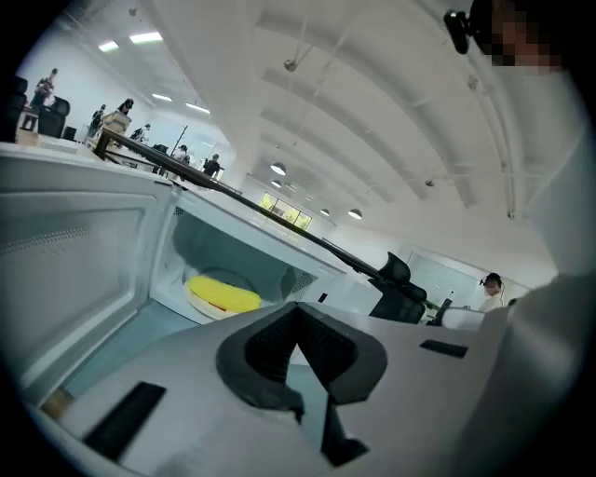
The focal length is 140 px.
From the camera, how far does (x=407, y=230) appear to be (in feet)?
16.011

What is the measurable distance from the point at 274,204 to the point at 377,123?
4679 millimetres

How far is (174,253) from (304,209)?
619.4cm

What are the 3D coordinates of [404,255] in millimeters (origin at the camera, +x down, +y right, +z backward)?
(831, 4703, -5291)

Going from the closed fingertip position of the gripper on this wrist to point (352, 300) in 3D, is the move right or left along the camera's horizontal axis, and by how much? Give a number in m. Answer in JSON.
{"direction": "right", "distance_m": 0.098}

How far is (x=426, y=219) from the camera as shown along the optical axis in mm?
4129

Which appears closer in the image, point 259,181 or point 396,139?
point 396,139

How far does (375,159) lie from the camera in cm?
345.8

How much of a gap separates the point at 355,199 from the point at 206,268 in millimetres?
5775

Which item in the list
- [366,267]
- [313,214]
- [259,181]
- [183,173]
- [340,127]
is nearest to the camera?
[183,173]

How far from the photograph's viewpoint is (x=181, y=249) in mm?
299

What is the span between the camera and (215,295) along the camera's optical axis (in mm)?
258

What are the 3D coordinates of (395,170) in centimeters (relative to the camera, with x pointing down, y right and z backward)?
(-196.6, 286.8, -341.8)

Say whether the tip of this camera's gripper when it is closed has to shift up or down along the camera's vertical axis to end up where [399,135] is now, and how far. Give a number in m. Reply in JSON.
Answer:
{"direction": "up", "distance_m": 2.284}

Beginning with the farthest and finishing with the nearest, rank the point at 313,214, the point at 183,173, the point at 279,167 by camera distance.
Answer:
the point at 313,214 → the point at 279,167 → the point at 183,173

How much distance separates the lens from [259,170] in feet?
17.395

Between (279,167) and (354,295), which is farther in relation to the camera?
(279,167)

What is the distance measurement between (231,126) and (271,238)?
4250 millimetres

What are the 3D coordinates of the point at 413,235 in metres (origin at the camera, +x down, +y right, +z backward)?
(-0.067, 4.695, -4.789)

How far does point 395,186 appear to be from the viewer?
399.3cm

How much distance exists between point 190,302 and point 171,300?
0.038 metres

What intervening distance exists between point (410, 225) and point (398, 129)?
166.98 inches

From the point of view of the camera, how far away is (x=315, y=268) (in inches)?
9.94

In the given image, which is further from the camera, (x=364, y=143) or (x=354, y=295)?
(x=364, y=143)

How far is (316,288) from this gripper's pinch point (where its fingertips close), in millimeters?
161

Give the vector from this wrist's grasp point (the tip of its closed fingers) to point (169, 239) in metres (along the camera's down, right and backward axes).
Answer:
(-0.048, -0.241, -0.096)

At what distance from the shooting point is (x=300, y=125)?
3600mm
